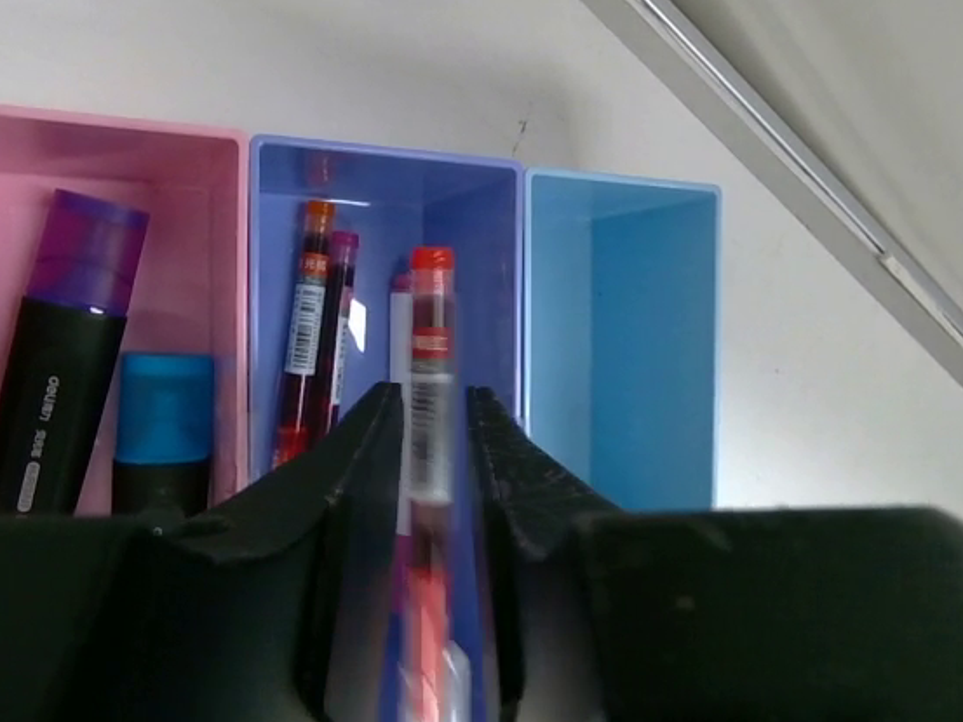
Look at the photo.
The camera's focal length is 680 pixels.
1. If the light blue box at [646, 347] gets towed away from the middle of the image, which side goes first, right or left?
Right.
2. Which image half, left or right, should the arm drop a lid in so it shares a side with the part of the light blue box at [646, 347]?
Right.
